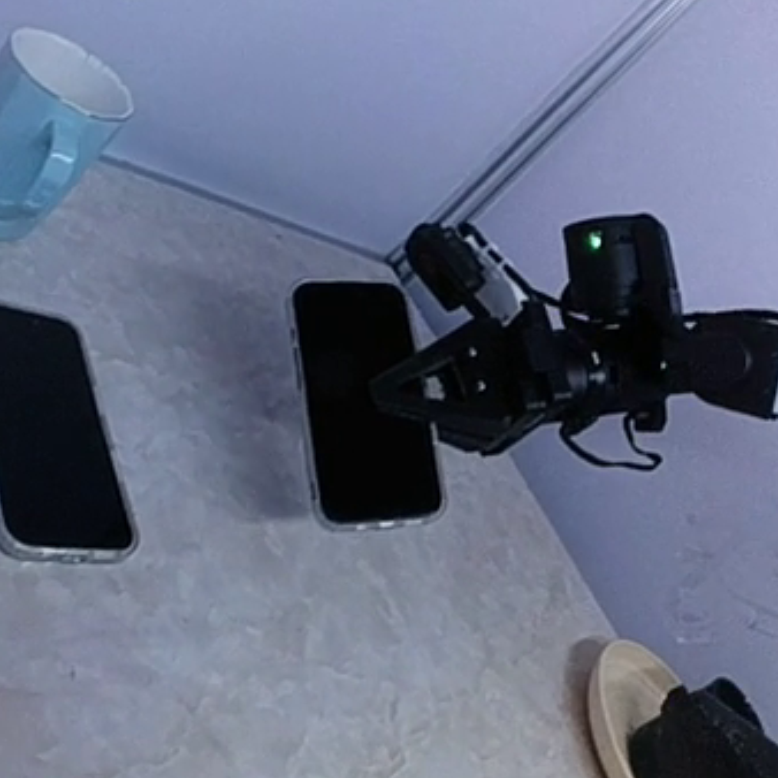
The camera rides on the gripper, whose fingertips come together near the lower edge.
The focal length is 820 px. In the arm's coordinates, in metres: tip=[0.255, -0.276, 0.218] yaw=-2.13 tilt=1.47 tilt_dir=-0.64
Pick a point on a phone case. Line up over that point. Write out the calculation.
Phone case: at (3, 535)
Going straight down, the gripper lands: below the picture
Offset right in the picture ≈ -0.003 m
Offset up in the picture ≈ 0.181 m
Picture right, in the arm's axes = (cos(yaw), sin(yaw)) = (cos(-2.13), sin(-2.13)) = (-0.531, -0.848)
Picture up, in the arm's axes = (-sin(yaw), cos(yaw)) = (0.848, -0.531)
Move = offset right × picture right + offset up × picture up = -0.003 × (-0.531, -0.848) + 0.181 × (0.848, -0.531) = (0.155, -0.094) m
Goal = tip + move = (0.255, -0.276) + (0.155, -0.094) = (0.410, -0.370) m
Distance to move = √(0.155² + (-0.094)²) = 0.181 m
Lined up before moving (within 0.02 m)? 0.181 ≥ 0.02, so no
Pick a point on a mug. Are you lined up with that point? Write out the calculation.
Mug: at (49, 109)
Going straight down, the gripper lands: below the picture
Offset right in the picture ≈ -0.089 m
Offset up in the picture ≈ 0.351 m
Picture right, in the arm's axes = (cos(yaw), sin(yaw)) = (cos(-2.13), sin(-2.13)) = (-0.531, -0.848)
Picture up, in the arm's axes = (-sin(yaw), cos(yaw)) = (0.848, -0.531)
Move = offset right × picture right + offset up × picture up = -0.089 × (-0.531, -0.848) + 0.351 × (0.848, -0.531) = (0.345, -0.111) m
Goal = tip + move = (0.255, -0.276) + (0.345, -0.111) = (0.600, -0.387) m
Distance to move = √(0.345² + (-0.111)²) = 0.362 m
Lined up (within 0.02 m)? 0.362 ≥ 0.02, so no
